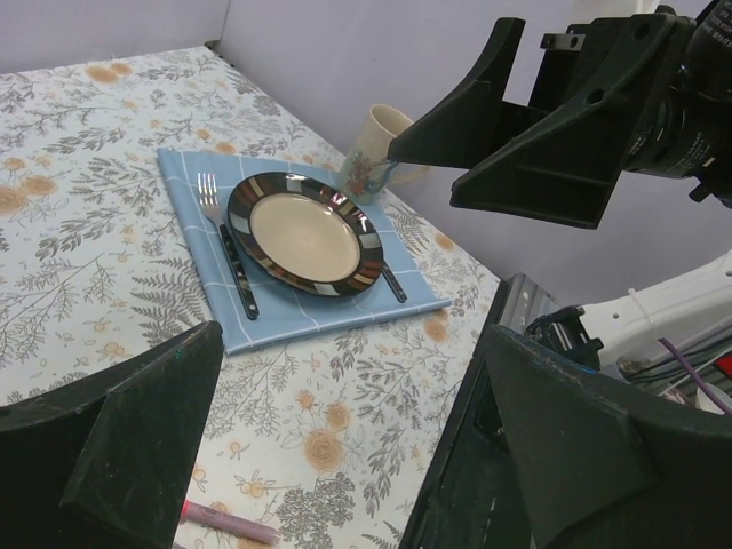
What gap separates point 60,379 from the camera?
37.2cm

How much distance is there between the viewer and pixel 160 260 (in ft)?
1.619

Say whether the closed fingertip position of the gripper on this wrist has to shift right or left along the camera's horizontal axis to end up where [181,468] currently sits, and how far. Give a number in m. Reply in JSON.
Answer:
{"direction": "left", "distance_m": 0.044}

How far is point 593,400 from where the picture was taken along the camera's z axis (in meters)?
0.083

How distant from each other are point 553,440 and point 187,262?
0.476 m

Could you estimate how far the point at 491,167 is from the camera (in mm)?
220

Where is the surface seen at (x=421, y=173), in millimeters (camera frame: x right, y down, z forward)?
(106, -173, 738)

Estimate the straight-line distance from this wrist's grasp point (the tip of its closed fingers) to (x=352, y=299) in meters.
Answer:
0.443

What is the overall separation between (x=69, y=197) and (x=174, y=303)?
17.2cm

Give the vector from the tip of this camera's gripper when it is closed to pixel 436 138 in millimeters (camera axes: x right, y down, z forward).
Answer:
(55, -112, 153)

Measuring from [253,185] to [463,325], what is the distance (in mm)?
366

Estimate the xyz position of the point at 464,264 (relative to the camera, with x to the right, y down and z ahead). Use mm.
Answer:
(189, -24, 786)

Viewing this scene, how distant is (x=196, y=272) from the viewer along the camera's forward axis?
506 mm

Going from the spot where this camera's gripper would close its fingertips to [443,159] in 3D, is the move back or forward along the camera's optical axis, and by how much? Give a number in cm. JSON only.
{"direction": "forward", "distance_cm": 16.2}

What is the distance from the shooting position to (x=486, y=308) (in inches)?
28.91

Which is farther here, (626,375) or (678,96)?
(626,375)

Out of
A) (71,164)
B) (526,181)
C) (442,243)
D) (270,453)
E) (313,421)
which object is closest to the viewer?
(526,181)

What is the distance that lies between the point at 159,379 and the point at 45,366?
349mm

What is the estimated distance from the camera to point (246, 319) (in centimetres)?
49.2

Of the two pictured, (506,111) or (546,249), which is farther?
(546,249)

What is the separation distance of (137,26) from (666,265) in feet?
3.067

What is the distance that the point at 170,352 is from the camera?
0.111m

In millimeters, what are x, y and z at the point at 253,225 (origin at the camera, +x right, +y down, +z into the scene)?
(-133, -67, 574)

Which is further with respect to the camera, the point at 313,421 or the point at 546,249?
the point at 546,249

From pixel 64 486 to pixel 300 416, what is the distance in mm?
400

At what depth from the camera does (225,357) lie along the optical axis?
1.501 ft

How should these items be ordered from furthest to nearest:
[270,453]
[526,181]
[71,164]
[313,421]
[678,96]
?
[71,164] → [313,421] → [270,453] → [678,96] → [526,181]
